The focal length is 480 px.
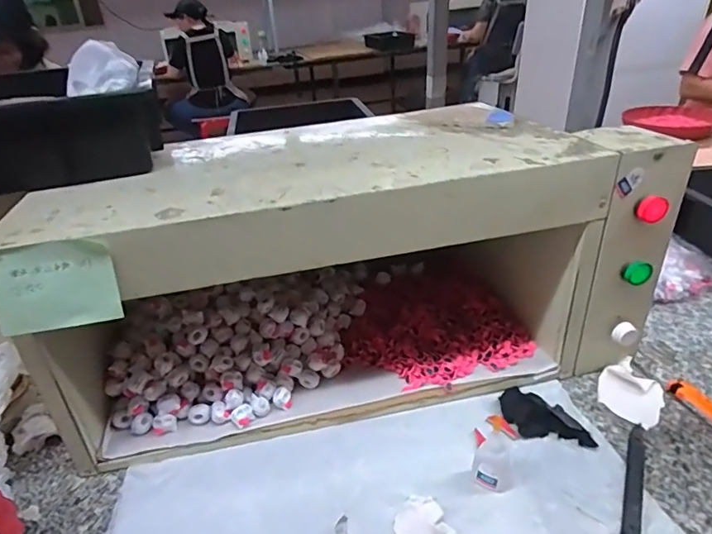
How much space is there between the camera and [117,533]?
45.2 cm

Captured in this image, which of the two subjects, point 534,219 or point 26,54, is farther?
point 26,54

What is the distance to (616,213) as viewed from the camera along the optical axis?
0.52m

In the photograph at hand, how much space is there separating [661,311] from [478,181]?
0.47 m

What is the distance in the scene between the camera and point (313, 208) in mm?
432

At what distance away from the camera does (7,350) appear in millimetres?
537

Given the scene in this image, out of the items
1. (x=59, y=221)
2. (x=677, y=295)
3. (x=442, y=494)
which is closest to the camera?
(x=59, y=221)

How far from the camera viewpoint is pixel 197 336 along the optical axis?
0.58 meters

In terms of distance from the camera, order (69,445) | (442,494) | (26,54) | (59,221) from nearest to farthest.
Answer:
(59,221), (442,494), (69,445), (26,54)

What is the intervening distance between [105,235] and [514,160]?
1.264ft

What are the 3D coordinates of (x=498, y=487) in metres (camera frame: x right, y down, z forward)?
(0.140, 0.218, 0.485)

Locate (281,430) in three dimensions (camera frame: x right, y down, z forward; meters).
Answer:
(-0.087, 0.189, 0.550)

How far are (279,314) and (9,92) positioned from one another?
48.5 centimetres

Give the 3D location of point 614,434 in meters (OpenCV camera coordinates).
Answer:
(0.280, 0.182, 0.542)

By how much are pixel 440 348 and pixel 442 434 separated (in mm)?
123

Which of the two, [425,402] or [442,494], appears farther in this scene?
[425,402]

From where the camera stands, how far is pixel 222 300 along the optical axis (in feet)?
2.11

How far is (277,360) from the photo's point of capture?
0.59 metres

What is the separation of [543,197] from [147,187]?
0.40 m

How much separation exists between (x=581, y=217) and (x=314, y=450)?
14.81 inches

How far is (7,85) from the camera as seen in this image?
2.035ft

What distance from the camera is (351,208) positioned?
1.455 feet

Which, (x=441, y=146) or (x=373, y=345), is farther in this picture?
(x=373, y=345)
